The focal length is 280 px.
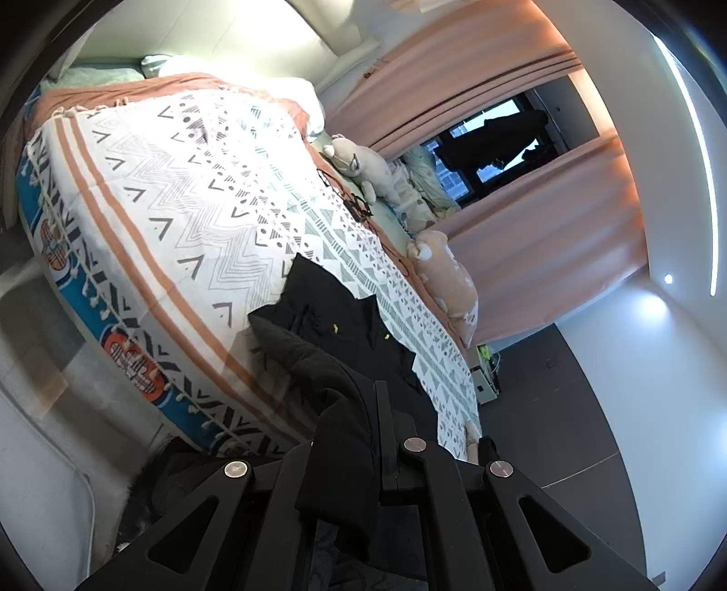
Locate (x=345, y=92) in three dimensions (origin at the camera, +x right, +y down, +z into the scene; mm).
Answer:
(-132, -1494, 1422)

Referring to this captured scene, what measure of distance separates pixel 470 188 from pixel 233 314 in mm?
2844

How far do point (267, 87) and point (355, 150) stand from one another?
0.56m

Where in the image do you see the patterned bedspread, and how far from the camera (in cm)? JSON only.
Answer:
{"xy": [191, 191], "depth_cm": 38.7}

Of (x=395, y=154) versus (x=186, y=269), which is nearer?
(x=186, y=269)

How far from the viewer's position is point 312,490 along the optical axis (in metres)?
0.06

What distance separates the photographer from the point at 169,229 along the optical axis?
31.7 centimetres

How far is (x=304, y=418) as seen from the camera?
1.283 feet

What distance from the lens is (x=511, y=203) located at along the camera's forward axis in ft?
5.51

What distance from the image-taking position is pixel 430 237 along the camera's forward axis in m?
1.56

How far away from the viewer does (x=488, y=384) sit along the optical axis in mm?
2007

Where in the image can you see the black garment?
(345, 337)

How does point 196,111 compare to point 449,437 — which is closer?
point 196,111

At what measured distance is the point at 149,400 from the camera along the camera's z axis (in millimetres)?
368

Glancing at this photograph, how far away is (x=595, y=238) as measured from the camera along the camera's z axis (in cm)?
164.4

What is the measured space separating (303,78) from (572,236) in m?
2.17

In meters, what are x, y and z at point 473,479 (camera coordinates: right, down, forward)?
(0.033, 0.049, 0.069)

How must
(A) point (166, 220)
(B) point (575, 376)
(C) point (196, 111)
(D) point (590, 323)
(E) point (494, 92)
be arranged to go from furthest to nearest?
1. (D) point (590, 323)
2. (B) point (575, 376)
3. (E) point (494, 92)
4. (C) point (196, 111)
5. (A) point (166, 220)

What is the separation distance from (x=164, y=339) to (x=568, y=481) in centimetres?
207.5
